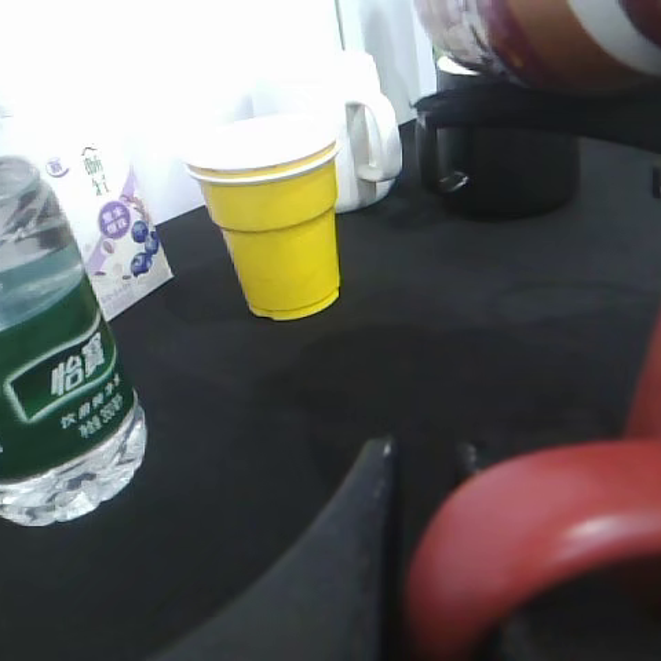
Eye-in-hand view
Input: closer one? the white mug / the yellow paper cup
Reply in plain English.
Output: That's the yellow paper cup.
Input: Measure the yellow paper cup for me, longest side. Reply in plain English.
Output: I make the yellow paper cup about 103 millimetres.
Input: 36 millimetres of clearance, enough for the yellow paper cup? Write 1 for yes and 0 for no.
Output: 0
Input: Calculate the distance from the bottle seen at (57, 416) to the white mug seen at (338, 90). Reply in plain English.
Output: Around 271 millimetres.
